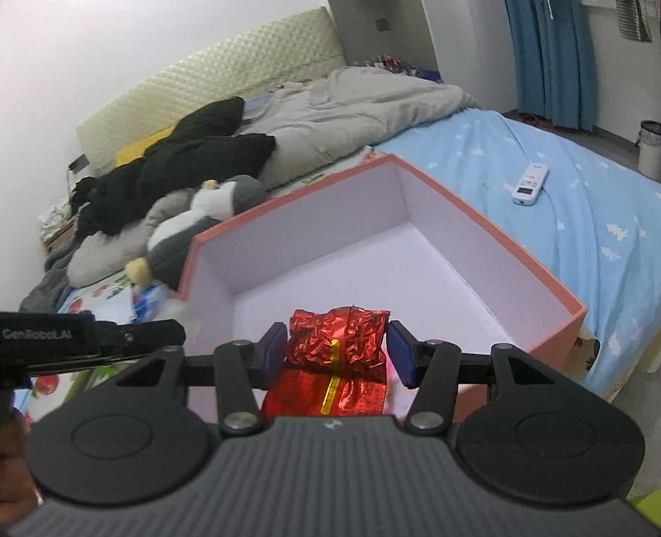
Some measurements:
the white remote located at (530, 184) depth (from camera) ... 17.0 in
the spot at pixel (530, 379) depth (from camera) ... 2.8 in
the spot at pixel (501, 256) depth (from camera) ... 9.4 in
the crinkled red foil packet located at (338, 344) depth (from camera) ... 5.0 in
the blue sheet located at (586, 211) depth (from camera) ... 13.8 in
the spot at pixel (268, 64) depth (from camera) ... 63.3 in
